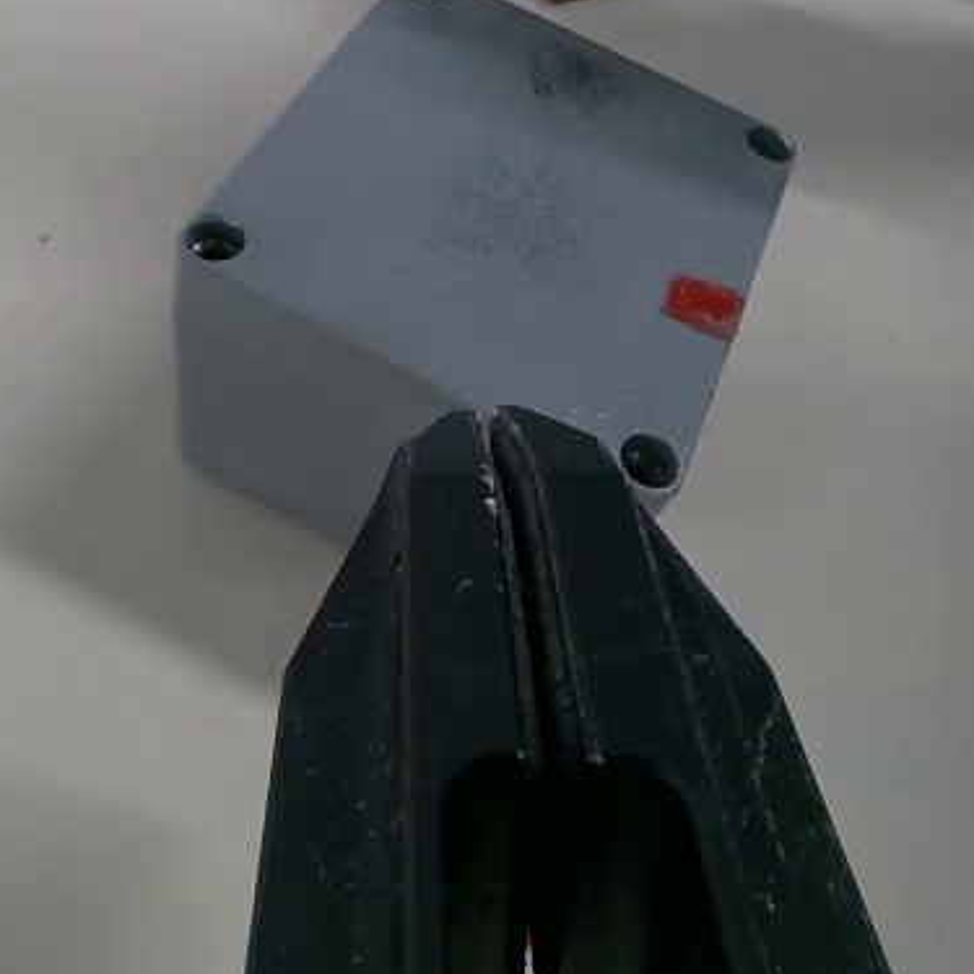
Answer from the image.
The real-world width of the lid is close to 7 centimeters.
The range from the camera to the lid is 15 centimeters.
